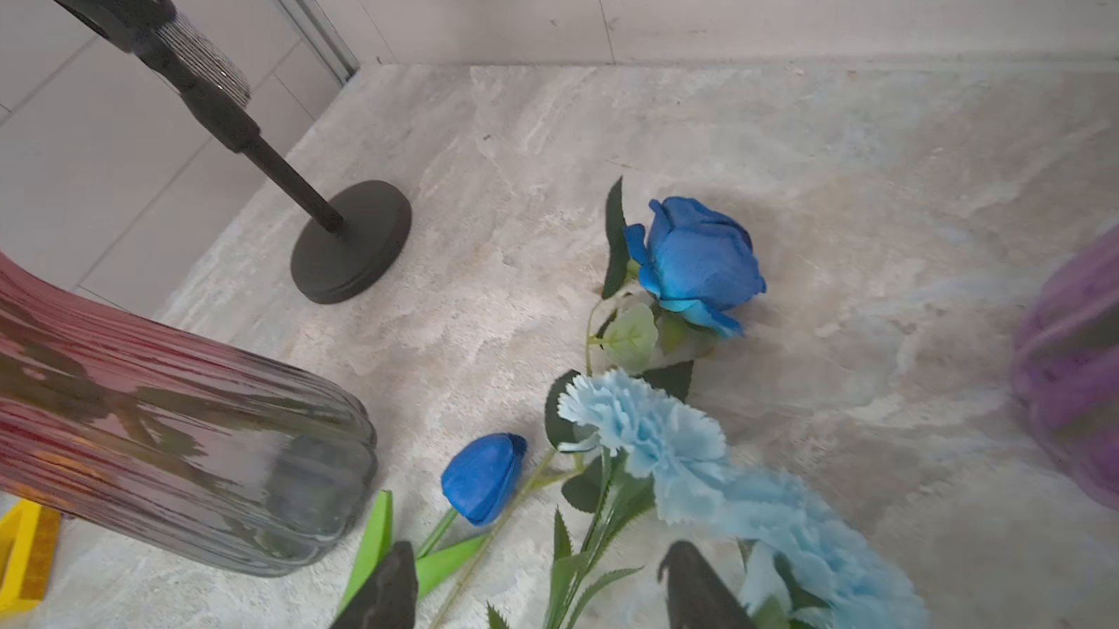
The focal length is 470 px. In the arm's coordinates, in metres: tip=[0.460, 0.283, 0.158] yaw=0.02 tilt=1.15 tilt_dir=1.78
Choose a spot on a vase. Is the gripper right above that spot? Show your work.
Vase: pixel (176, 438)
Going straight down, the gripper lands at: (669, 615)
Error right in the image ≈ -0.190 m
Error up in the image ≈ 0.057 m
Image right, in the arm's axes = (cos(yaw), sin(yaw)) = (cos(0.02), sin(0.02)) = (1.000, 0.020)
Image up, in the arm's axes = (-sin(yaw), cos(yaw)) = (-0.020, 1.000)
Move = error right × image right + error up × image up = -0.190 × (1.000, 0.020) + 0.057 × (-0.020, 1.000) = (-0.191, 0.053) m
New position = tip + move = (0.460, 0.283) + (-0.191, 0.053) = (0.269, 0.336) m
Distance to move = √((-0.191)² + 0.053²) = 0.198 m
Lined up (within 0.02 m)? 0.198 ≥ 0.02, so no
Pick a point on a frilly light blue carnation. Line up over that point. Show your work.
Frilly light blue carnation: pixel (757, 505)
Going straight down, the gripper lands at: (669, 615)
Error right in the image ≈ 0.044 m
Error up in the image ≈ 0.025 m
Image right, in the arm's axes = (cos(yaw), sin(yaw)) = (cos(0.02), sin(0.02)) = (1.000, 0.020)
Image up, in the arm's axes = (-sin(yaw), cos(yaw)) = (-0.020, 1.000)
Move = error right × image right + error up × image up = 0.044 × (1.000, 0.020) + 0.025 × (-0.020, 1.000) = (0.043, 0.026) m
New position = tip + move = (0.460, 0.283) + (0.043, 0.026) = (0.503, 0.309) m
Distance to move = √(0.043² + 0.026²) = 0.050 m
Lined up before the move (within 0.02 m)? 0.050 ≥ 0.02, so no
